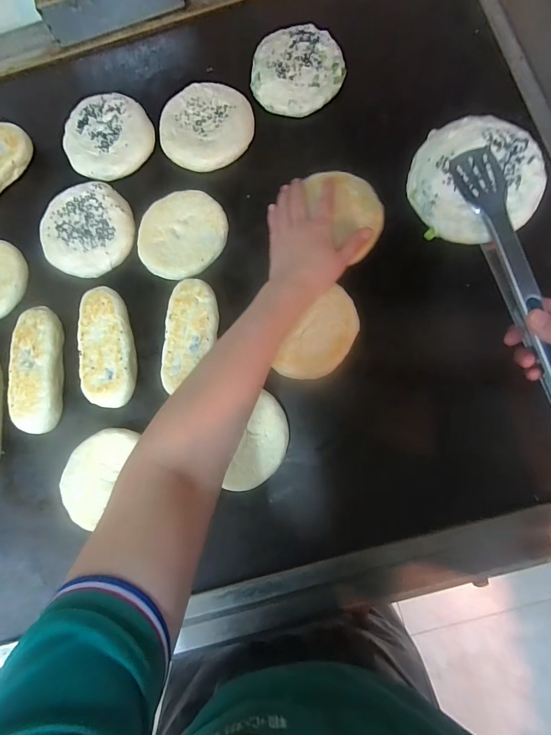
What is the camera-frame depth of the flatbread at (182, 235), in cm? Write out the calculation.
Edges: (137, 235), (227, 235)
Physical size parallel to the image plane ≈ 11.6 cm
Apparent size = 227 − 137 = 90 px
Focal length ≈ 370 px
Depth = focal length × physical size ÷ apparent size = 370 × 11.6 ÷ 90 = 47.7 cm
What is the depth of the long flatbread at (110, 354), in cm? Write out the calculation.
Edges: (104, 286), (109, 408)
Physical size parallel to the image plane ≈ 15.0 cm
Apparent size = √((109 − 104)² + (408 − 286)²) = 122 px
Depth = focal length × physical size ÷ apparent size = 370 × 15.0 ÷ 122 = 45.5 cm
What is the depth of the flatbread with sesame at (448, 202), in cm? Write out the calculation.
Edges: (406, 180), (547, 180)
Physical size parallel to the image plane ≈ 14.0 cm
Apparent size = 547 − 406 = 141 px
Depth = focal length × physical size ÷ apparent size = 370 × 14.0 ÷ 141 = 36.7 cm
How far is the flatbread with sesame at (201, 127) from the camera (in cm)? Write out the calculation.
Edges: (159, 127), (255, 127)
Physical size parallel to the image plane ≈ 12.8 cm
Apparent size = 255 − 159 = 96 px
Depth = focal length × physical size ÷ apparent size = 370 × 12.8 ÷ 96 = 49.3 cm
